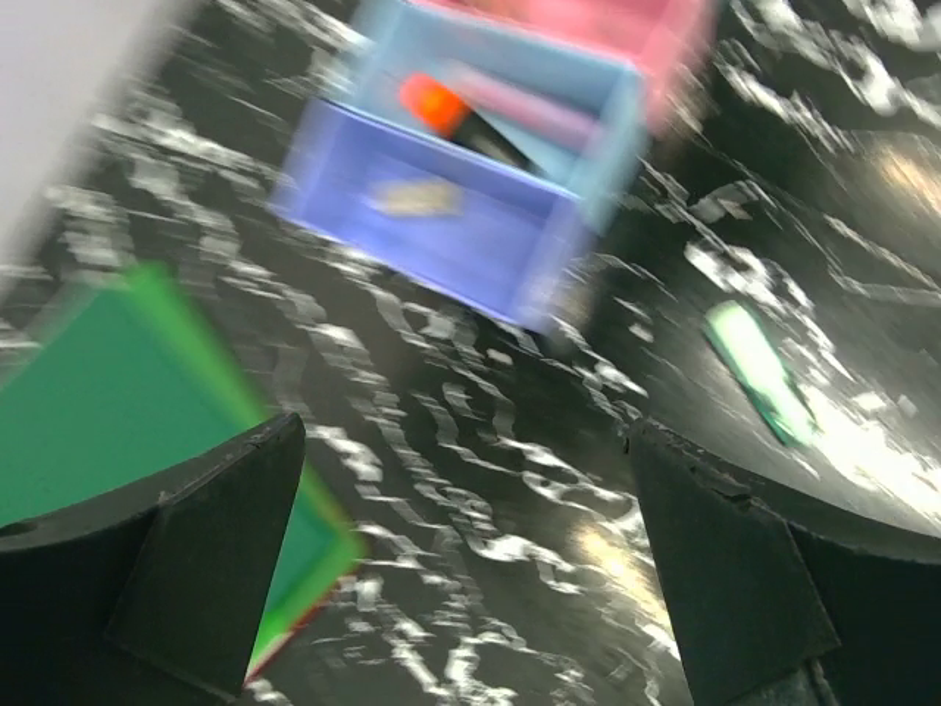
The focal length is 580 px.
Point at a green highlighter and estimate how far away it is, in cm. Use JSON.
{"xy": [737, 337], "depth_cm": 31.8}
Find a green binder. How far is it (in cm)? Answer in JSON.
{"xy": [128, 390], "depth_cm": 45.1}
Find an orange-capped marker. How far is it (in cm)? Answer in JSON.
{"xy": [430, 99], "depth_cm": 39.5}
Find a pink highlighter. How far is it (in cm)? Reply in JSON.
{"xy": [569, 128], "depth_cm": 35.3}
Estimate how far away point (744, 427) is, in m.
0.325
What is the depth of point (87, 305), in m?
0.480
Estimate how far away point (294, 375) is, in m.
0.426
